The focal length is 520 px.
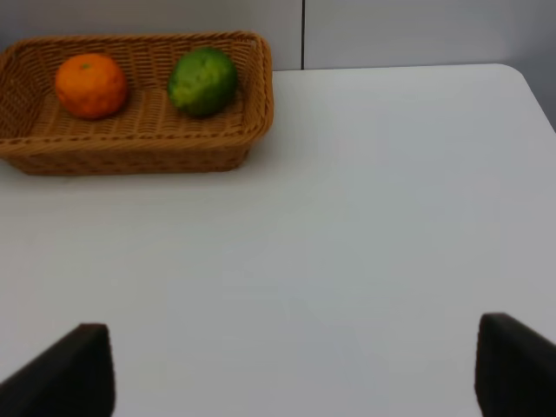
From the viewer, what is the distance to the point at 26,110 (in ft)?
1.93

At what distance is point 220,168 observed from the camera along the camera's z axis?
551 millimetres

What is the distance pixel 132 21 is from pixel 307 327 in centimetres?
42.9

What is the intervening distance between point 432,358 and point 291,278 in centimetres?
13.0

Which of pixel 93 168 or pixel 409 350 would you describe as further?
pixel 93 168

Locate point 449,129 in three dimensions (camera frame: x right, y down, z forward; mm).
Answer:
(198, -95, 602)

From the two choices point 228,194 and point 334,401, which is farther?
point 228,194

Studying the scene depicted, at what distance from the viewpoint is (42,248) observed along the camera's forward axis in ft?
1.59

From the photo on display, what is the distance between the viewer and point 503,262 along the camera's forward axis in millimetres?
466

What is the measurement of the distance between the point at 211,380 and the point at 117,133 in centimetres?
31.0

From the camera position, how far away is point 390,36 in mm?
661

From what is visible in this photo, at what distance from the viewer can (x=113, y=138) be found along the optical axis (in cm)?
48.9

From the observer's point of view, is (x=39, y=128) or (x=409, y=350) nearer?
(x=409, y=350)

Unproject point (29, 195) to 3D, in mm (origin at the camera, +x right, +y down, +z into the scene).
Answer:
(-248, -16, 533)

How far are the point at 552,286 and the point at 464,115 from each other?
0.812ft

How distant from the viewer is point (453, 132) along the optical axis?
59.8cm

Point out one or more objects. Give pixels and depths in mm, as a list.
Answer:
- worktop [365, 244]: 483 mm
- light tan basket [131, 143]: 481 mm

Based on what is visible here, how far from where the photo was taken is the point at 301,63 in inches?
27.01
